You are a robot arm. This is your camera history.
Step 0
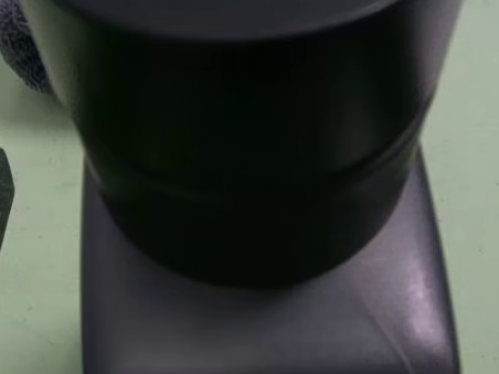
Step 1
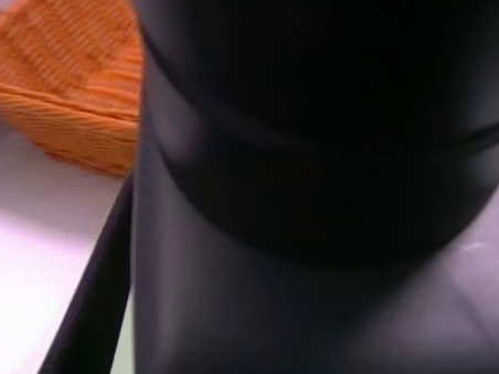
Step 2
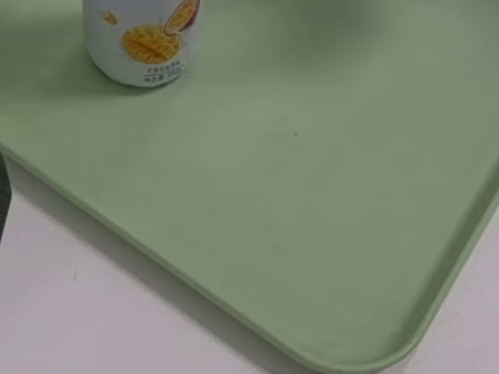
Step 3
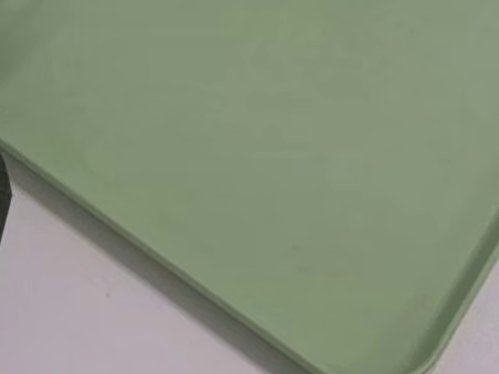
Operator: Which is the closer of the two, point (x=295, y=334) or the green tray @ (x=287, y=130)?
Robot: Point (x=295, y=334).
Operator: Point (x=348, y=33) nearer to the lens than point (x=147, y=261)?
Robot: No.
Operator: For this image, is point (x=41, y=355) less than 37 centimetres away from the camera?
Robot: Yes.
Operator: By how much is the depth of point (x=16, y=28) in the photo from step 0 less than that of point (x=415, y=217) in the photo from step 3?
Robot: 13.6 centimetres.
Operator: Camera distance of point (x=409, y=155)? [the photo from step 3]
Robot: 33.4 centimetres.
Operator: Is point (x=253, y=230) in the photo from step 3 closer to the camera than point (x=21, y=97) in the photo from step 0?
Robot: No.
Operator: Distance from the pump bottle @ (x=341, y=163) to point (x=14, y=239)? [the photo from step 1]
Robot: 45.8 centimetres.
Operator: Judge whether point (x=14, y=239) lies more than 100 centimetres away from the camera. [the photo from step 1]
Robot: No.
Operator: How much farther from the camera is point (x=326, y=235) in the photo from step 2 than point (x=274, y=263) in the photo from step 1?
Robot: 21.8 centimetres.
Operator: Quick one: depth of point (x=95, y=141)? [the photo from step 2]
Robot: 29.7 centimetres.
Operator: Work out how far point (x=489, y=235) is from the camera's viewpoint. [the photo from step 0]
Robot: 18.3 centimetres.
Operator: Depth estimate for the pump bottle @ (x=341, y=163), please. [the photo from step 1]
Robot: 5.7 centimetres.
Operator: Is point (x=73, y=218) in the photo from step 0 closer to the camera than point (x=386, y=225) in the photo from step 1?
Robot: No.
